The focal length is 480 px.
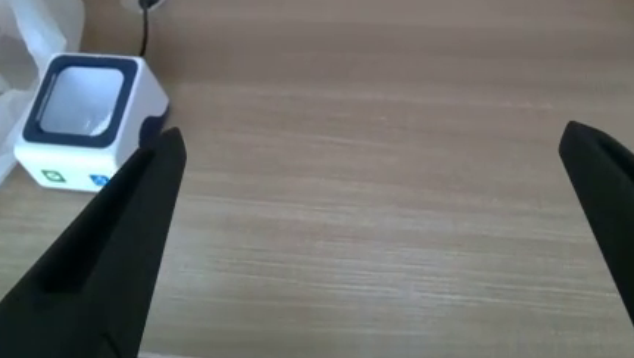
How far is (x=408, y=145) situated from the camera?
1.514 ft

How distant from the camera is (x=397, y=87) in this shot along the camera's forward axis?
49.8 cm

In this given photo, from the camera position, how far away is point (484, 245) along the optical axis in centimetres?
40.9

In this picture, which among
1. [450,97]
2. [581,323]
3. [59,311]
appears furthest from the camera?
[450,97]

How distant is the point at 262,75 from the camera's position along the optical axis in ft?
1.69

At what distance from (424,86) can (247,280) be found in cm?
26.5

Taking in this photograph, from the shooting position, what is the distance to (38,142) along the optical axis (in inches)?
16.27

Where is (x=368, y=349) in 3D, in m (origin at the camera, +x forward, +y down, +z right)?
(0.372, 0.131, 0.040)

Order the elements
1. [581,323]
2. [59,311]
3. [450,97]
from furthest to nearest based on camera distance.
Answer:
1. [450,97]
2. [581,323]
3. [59,311]

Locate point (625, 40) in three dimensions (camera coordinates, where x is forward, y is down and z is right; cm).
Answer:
(51.1, -15.3, 34.1)

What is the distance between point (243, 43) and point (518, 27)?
0.31 m

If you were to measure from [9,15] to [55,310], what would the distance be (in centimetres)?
56.6

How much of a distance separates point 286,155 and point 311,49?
0.14 m

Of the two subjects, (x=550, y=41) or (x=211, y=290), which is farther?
(x=550, y=41)

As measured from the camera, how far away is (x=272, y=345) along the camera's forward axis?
37.7 cm

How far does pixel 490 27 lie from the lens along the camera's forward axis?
0.53 metres

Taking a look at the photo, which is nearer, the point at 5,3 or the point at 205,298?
the point at 205,298

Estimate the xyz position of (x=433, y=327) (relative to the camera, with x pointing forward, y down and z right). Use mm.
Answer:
(378, 117, 92)

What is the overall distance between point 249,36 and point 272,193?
0.20 metres

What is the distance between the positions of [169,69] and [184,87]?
0.105 feet

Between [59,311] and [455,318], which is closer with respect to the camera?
[59,311]

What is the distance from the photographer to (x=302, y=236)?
420mm

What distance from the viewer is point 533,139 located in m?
0.46
